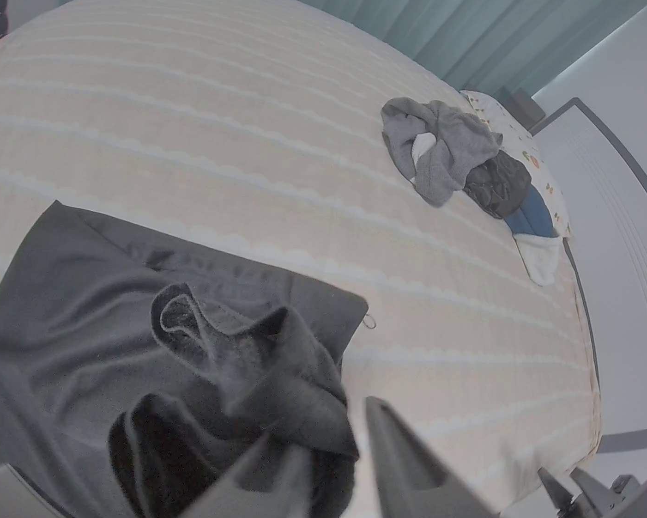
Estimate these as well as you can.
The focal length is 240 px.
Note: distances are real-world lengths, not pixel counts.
The direct distance between the point at <419, 250> and the point at <402, 167> works out to 5.5 inches.
Measured from the camera, the point at <419, 250> is 11.4 inches away.
Comparing the point at <528, 227> with the point at <371, 156>, the nearer to the camera is the point at <371, 156>.
From the viewpoint, the point at <402, 167> is farther than the point at <476, 382> by approximately 4.1 inches.
